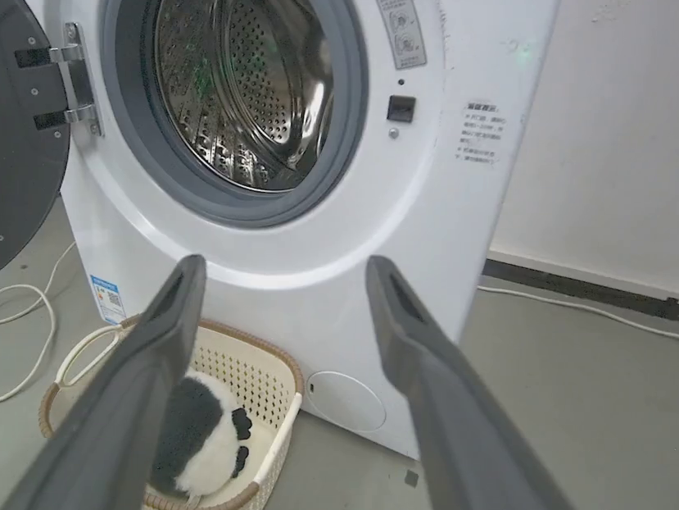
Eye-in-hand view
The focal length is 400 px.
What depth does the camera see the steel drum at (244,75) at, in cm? About 69.1 centimetres
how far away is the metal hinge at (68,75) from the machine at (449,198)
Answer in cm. About 47.6 centimetres
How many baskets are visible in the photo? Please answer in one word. One
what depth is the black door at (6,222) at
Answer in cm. About 44.4 centimetres
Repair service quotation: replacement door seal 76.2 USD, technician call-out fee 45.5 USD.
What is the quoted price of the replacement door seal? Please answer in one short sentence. The replacement door seal is quoted at 76.2 USD.
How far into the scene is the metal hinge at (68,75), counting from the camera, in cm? About 44.9 centimetres
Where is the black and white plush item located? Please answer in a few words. In the basket
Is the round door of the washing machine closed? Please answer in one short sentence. No, the round door is open.
